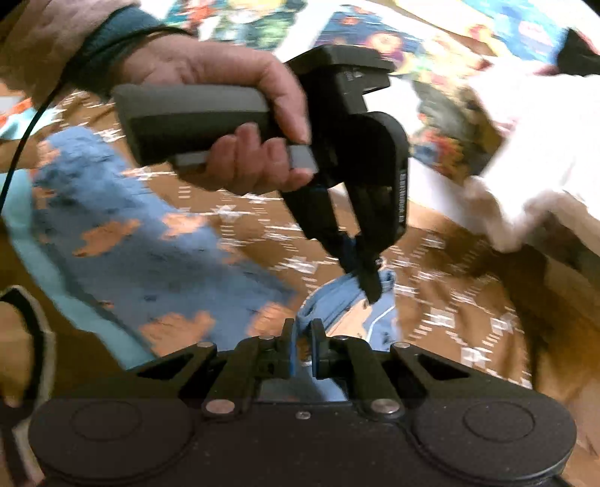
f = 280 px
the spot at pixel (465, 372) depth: 0.066 metres.
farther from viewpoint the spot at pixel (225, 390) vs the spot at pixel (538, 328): The spot at pixel (538, 328).
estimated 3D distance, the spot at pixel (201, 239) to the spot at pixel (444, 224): 0.483 metres.
